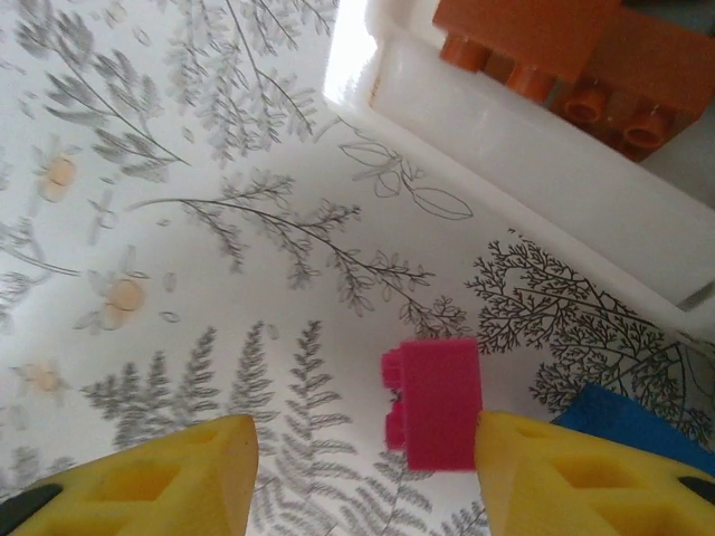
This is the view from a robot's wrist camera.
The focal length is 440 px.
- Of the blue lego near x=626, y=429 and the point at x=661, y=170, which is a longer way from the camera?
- The point at x=661, y=170.
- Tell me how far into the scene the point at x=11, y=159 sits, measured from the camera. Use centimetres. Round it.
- 17 centimetres.
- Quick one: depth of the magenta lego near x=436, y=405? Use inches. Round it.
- 4 inches.
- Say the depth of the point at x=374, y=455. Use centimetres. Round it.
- 14 centimetres.
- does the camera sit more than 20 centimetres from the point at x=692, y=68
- No.
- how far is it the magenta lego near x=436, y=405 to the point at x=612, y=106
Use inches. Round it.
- 3 inches.
